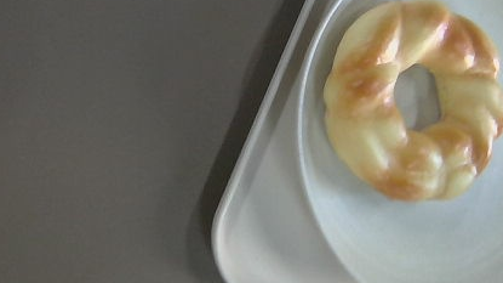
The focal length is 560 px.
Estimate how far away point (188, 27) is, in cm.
30.1
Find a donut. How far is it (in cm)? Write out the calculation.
Position in the image: (435, 162)
Edges: (364, 180), (466, 18)
Size in pixels = sqrt((466 - 364)^2 + (180 - 18)^2) = 191 px
True size ≈ 11.4 cm
Depth = focal length * true size / size in pixels = 560 * 11.4 / 191 = 33.4 cm
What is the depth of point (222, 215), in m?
0.300
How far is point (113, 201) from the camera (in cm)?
28.8
